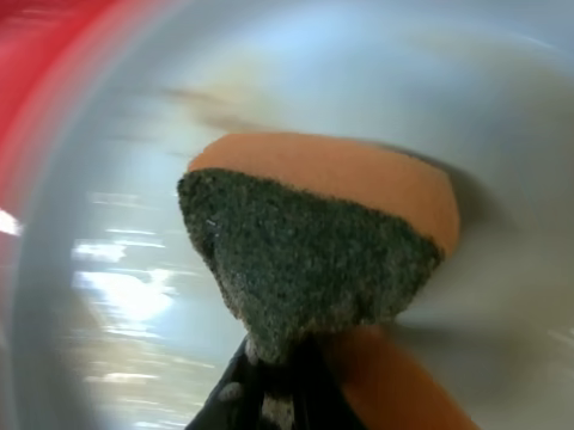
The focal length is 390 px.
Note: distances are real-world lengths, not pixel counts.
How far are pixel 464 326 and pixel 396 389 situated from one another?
0.024 meters

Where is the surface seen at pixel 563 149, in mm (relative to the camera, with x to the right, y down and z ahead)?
(69, -16, 97)

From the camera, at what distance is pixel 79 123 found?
0.109 m

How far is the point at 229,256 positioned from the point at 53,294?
0.062 metres

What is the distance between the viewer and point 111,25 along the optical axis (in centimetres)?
10.9

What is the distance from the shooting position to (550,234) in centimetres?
9.9

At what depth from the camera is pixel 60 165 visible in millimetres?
109

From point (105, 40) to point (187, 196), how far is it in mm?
59

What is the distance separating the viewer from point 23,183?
0.109m

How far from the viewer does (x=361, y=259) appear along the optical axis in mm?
81

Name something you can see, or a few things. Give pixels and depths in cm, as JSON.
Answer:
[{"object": "plate", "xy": [520, 142], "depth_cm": 9.8}, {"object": "sponge", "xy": [316, 250], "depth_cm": 8.0}]

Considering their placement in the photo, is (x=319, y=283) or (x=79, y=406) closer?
(x=319, y=283)

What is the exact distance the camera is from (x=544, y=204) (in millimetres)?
99

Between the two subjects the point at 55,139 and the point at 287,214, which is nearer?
the point at 287,214

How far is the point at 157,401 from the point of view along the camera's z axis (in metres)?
0.107

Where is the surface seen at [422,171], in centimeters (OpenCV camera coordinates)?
(3.3, -1.1, 9.4)
